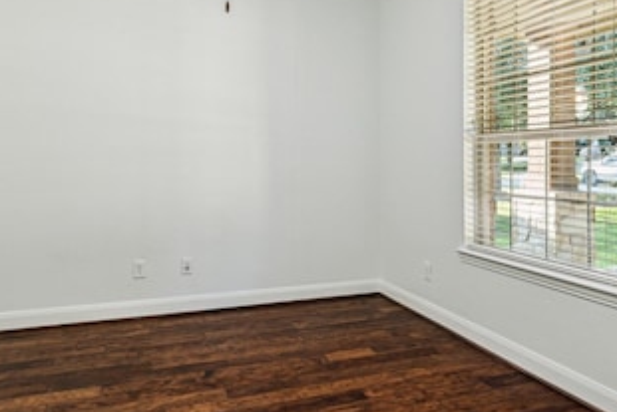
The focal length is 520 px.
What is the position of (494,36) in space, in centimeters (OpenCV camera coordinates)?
(115, -105, 305)

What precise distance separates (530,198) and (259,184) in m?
2.06

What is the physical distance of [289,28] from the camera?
161 inches

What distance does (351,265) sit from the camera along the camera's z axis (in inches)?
176

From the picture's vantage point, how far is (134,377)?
295 centimetres

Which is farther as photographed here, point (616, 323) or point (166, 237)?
point (166, 237)

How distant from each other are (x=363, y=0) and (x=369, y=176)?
1.50m

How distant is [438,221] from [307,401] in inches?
63.0

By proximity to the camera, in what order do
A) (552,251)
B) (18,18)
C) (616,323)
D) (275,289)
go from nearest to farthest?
(616,323) → (552,251) → (18,18) → (275,289)

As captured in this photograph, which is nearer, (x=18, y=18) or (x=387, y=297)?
(x=18, y=18)

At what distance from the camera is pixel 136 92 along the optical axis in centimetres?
379

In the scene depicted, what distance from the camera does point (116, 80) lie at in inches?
147

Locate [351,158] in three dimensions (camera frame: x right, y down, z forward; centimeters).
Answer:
(37, -43, 438)

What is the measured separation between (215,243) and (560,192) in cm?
247

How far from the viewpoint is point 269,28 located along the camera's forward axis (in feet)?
13.2

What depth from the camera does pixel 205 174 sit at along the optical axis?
4.02 m

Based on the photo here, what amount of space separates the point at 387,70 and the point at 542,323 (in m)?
2.35

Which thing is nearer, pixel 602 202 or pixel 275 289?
pixel 602 202

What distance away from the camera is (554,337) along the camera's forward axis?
2689 mm

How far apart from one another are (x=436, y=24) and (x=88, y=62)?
248cm

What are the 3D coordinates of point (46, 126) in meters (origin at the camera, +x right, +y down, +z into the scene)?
(-1.78, -0.57, 3.63)

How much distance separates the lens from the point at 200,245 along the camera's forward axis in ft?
13.3

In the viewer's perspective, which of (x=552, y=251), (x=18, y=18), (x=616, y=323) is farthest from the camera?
(x=18, y=18)
